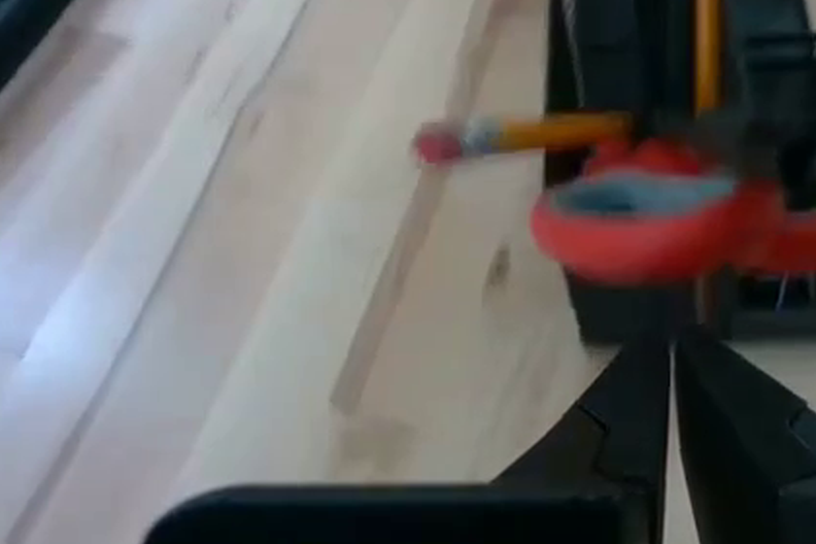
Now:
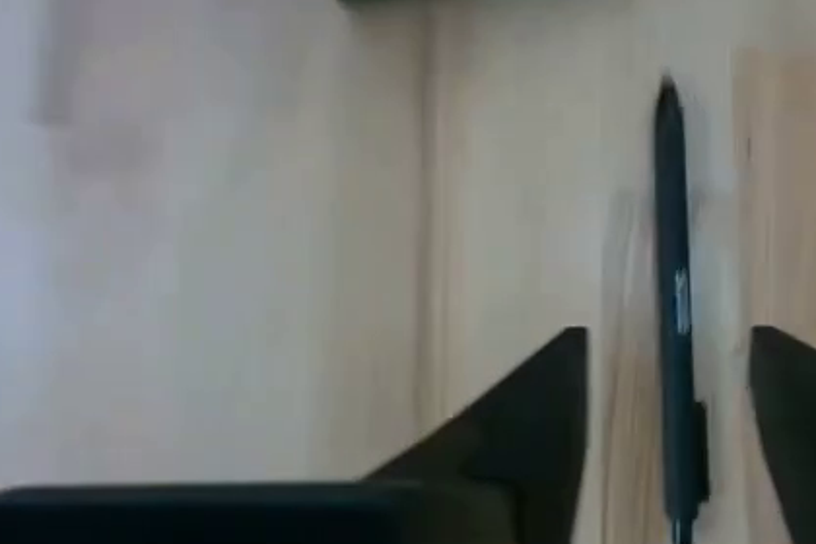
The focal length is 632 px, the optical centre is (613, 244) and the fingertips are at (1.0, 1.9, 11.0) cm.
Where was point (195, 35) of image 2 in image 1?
[463, 357]
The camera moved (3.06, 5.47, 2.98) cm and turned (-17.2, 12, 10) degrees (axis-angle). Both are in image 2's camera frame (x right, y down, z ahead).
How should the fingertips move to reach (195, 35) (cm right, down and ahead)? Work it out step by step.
Same point in image 1: (463, 357)
Lens distortion: small
Without the rotation = (463, 357) rotated by (17.2, -12, -10) degrees = (324, 205)
Parallax in y = 205 - 35 = 170 px
Pixels from centre = 205 - 244 = -39 px
Depth = (focal length * move down - pixels from centre * move ahead) / parallax = (632 * 5.47 - (-39) * 2.98) / 170 = (3457.04 - (-116.22)) / 170 = 3573.26 / 170 = 21.0 cm
Right of the camera ≈ -14.1 cm
Down from the camera ≈ -7.1 cm
From the fingertips = (right, down, depth) - fingertips = (-14.1, -7.1, 21.0) - (1.0, 1.9, 11.0) = (-15.1, -9.0, 10.0) cm
Between the fingers? no
